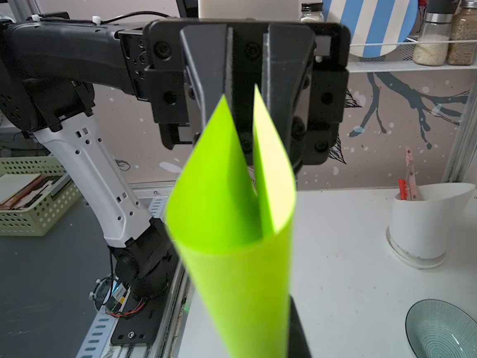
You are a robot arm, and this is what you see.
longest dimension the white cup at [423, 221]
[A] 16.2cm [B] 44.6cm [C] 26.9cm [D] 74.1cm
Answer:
A
